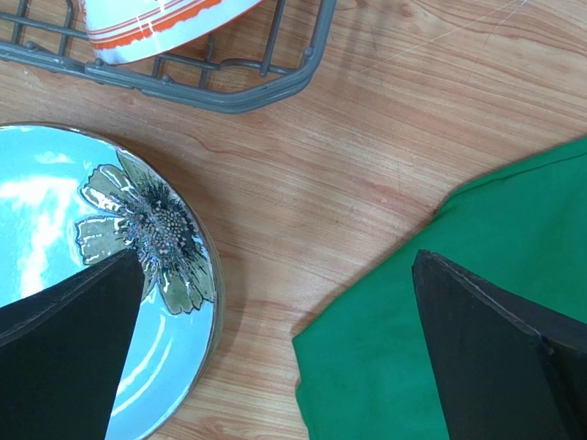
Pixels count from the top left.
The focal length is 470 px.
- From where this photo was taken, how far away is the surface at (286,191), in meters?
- That's 0.301 m.
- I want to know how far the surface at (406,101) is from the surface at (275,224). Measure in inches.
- Roughly 4.5 in.
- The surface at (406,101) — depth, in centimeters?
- Around 30.1 cm.
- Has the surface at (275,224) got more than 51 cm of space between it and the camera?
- Nope
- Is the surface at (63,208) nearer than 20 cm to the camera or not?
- Nope
